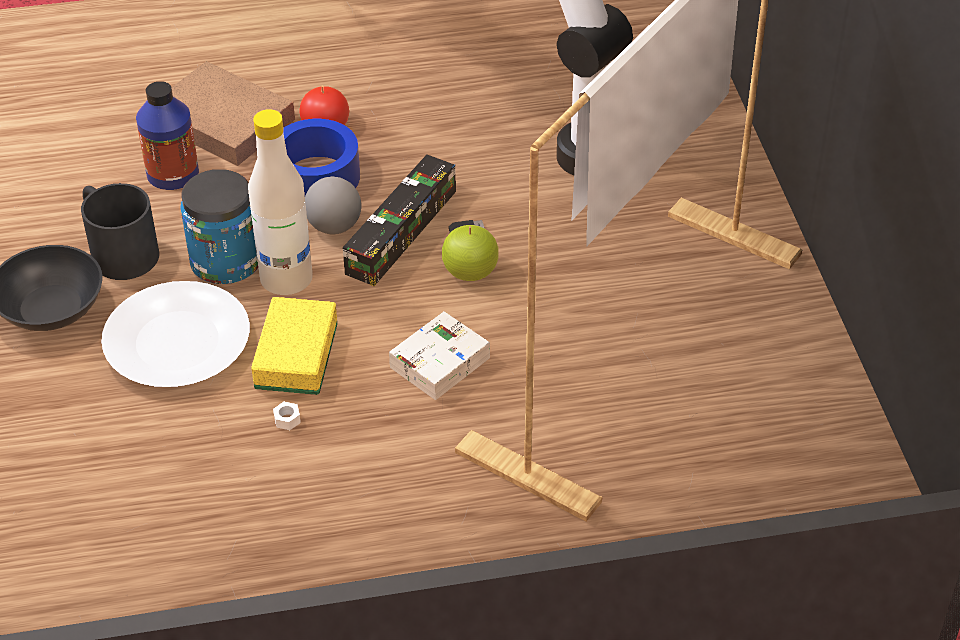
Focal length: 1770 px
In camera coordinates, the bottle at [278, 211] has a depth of 1.91 m.
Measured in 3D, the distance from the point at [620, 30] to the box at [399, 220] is 0.33 m.
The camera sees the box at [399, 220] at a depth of 2.02 m.
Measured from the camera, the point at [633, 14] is 2.37 m away.
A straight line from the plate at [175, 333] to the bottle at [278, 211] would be 0.18 m long.
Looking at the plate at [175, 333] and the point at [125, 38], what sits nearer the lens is the plate at [175, 333].
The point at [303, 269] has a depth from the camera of 1.98 m.
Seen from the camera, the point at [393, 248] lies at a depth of 2.02 m.
